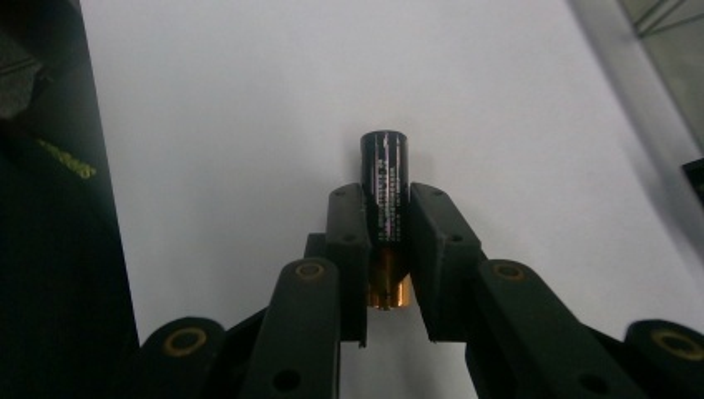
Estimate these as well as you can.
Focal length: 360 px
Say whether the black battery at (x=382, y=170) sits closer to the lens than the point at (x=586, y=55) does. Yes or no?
yes

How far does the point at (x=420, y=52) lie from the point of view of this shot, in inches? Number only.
5.0

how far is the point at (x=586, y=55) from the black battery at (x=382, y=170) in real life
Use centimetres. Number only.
8.9

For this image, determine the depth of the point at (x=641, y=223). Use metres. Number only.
0.111

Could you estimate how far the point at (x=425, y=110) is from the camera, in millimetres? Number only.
123

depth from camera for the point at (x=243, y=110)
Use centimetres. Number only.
12.8

